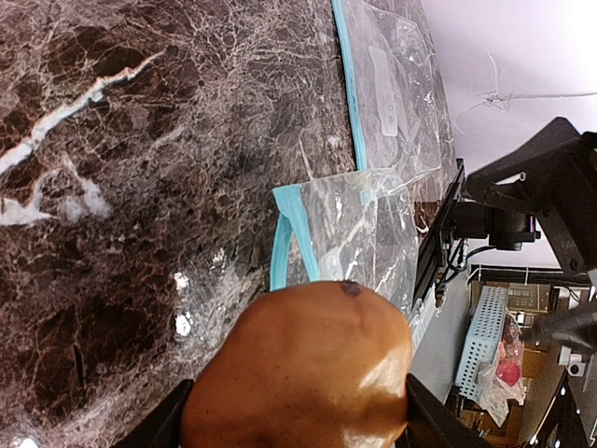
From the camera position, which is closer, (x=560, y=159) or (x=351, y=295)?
(x=351, y=295)

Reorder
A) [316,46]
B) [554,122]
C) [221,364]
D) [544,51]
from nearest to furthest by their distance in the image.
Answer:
[221,364] < [554,122] < [316,46] < [544,51]

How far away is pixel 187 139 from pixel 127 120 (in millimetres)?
29

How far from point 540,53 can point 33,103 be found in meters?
0.73

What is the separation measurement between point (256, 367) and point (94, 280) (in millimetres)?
72

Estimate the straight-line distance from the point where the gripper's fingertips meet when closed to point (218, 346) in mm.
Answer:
64

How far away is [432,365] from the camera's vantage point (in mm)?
468

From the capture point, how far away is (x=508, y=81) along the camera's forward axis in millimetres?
495

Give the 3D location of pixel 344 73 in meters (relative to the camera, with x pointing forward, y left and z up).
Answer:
(0.231, -0.043, 0.120)

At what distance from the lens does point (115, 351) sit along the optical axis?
4.12 inches

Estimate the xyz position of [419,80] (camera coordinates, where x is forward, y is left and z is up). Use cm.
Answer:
(39.0, -17.9, 20.0)

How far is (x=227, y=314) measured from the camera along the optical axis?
14.9cm

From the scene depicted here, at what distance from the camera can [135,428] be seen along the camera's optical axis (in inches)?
2.37

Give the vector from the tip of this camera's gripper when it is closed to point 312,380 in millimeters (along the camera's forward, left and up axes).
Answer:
(-26, -3, 19)

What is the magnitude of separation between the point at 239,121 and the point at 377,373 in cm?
12.9

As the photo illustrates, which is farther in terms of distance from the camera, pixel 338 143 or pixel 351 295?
pixel 338 143

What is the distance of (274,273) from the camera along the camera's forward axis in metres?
0.17

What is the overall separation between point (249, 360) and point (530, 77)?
0.70 m

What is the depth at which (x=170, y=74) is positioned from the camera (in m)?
0.12

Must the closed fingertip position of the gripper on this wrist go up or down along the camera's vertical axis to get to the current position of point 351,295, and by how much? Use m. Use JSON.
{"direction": "up", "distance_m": 0.035}

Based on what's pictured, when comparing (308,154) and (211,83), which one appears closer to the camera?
(211,83)

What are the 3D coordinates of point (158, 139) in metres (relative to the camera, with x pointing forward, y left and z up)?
(0.119, 0.054, 0.035)

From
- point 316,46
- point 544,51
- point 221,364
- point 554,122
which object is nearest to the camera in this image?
point 221,364

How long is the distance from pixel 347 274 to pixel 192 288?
130mm

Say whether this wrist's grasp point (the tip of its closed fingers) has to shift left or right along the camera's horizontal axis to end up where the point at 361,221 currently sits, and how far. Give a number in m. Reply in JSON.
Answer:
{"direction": "right", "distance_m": 0.053}

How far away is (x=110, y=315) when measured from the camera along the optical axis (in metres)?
0.10

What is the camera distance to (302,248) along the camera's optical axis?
156 mm
